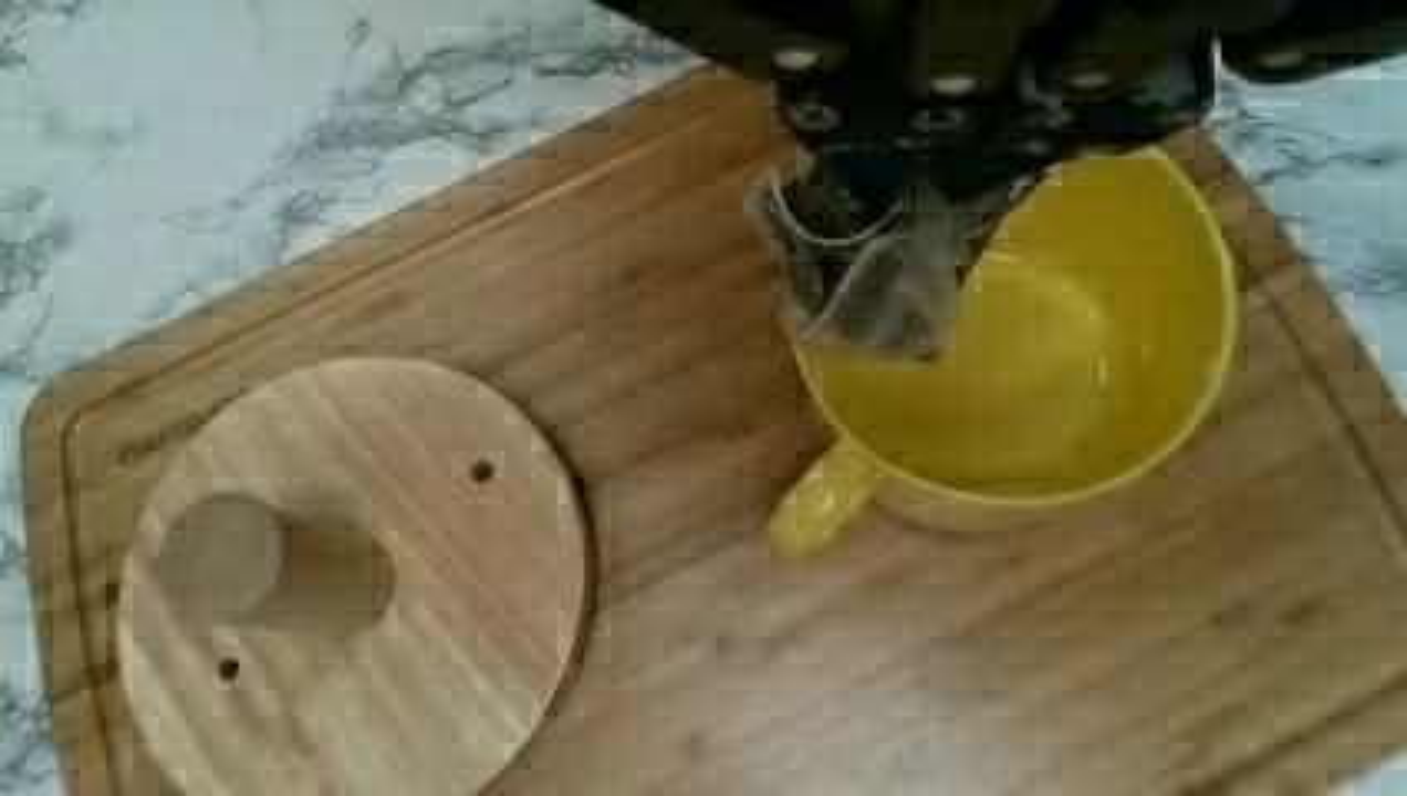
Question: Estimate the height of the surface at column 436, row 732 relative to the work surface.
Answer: Approximately 4.4 cm

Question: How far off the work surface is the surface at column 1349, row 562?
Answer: Approximately 1.5 cm

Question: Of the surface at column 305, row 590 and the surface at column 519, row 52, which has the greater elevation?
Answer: The surface at column 305, row 590

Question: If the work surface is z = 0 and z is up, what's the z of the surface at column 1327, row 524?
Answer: Approximately 1.5 cm

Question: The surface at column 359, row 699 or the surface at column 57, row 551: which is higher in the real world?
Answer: The surface at column 359, row 699

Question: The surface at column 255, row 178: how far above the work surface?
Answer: Approximately 0.0 cm

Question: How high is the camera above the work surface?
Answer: Approximately 33.7 cm

